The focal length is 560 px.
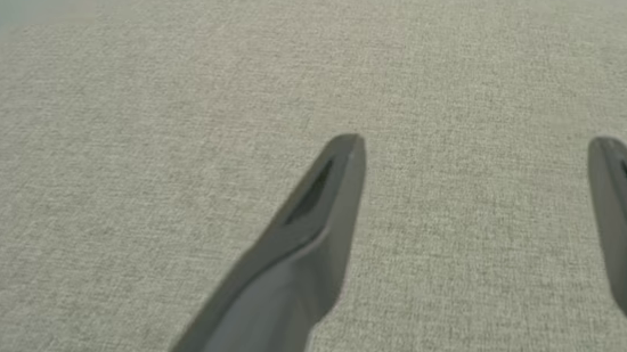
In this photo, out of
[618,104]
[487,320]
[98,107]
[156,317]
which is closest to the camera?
[487,320]

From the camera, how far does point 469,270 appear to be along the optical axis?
202mm

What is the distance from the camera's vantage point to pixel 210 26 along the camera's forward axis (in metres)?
0.356

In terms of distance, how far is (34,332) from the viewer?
0.693 feet

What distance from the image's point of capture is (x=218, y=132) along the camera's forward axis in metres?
0.274

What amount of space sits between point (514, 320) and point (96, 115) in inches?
8.53

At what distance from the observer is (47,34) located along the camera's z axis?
0.377 m

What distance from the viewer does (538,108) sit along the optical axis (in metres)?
0.262

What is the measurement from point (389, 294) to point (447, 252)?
0.028m

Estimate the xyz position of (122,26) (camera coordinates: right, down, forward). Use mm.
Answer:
(-113, -92, 368)

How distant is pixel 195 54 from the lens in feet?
1.084

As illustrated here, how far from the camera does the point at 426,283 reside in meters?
0.201

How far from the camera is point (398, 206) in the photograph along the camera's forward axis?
0.746ft

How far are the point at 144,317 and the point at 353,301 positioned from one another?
0.070m

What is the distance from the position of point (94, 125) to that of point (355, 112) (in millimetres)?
121

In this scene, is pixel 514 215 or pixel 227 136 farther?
pixel 227 136

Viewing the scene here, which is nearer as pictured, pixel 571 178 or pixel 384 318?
pixel 384 318

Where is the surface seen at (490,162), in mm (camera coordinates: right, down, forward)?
(79, -6, 239)

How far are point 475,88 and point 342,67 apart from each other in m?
0.074

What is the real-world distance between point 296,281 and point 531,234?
155 millimetres

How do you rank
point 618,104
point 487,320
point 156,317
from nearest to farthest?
point 487,320
point 156,317
point 618,104

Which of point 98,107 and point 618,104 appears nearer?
point 618,104

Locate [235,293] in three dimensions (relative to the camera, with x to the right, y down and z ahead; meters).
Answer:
(-0.009, 0.015, 0.076)
